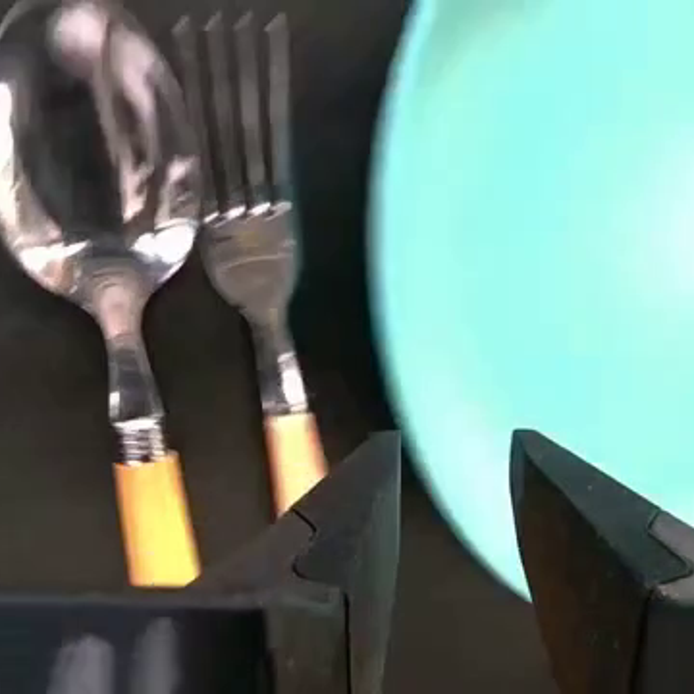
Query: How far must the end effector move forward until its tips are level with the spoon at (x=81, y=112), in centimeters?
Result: 4.9 cm
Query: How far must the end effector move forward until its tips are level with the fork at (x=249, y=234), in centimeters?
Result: 5.9 cm
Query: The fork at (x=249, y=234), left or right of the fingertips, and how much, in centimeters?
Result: left 4.9 cm
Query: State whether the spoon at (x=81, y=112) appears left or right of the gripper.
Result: left
